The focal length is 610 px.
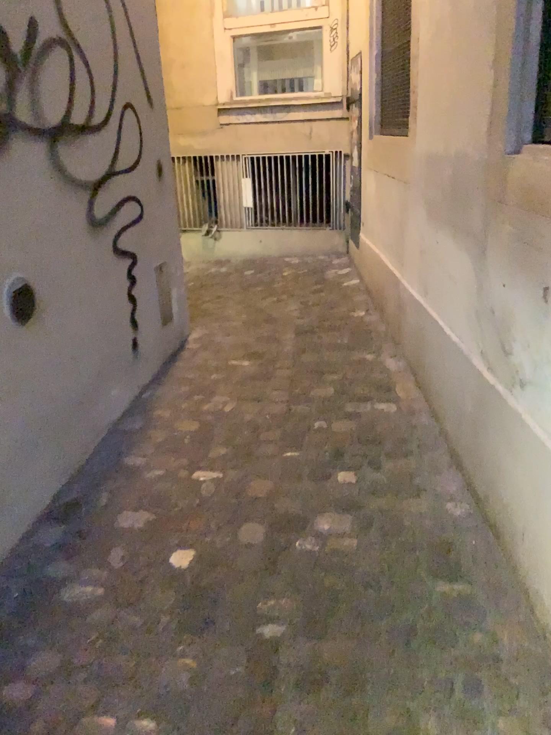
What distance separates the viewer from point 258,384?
2791 millimetres

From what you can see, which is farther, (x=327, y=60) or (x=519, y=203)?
(x=327, y=60)

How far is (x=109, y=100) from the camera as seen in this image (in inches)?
96.0

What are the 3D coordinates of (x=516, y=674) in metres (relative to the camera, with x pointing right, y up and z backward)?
(0.55, -0.72, -1.39)

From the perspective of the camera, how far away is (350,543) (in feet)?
5.96

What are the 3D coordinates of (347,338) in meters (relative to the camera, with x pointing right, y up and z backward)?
(0.38, 0.11, -3.20)

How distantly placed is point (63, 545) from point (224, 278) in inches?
116

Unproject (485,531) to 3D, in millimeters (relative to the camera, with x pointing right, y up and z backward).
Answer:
(623, -507, -1804)

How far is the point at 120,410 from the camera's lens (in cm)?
257

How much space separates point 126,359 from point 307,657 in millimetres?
1559

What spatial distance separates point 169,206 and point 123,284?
2.13 ft

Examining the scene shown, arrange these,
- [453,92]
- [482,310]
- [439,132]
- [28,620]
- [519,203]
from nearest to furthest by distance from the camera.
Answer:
1. [519,203]
2. [28,620]
3. [482,310]
4. [453,92]
5. [439,132]

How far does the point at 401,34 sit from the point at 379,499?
256cm

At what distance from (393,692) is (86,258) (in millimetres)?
1723

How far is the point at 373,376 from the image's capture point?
9.07 feet

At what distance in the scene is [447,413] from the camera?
2.25 metres

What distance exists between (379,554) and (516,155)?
1.14 meters

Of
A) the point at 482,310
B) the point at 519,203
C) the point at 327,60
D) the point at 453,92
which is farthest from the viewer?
the point at 327,60

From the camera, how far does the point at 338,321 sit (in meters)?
3.46

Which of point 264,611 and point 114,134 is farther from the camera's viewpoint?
point 114,134

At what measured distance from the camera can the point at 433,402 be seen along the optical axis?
8.05 feet

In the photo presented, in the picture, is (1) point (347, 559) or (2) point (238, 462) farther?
(2) point (238, 462)

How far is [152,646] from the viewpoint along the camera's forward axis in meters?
1.53
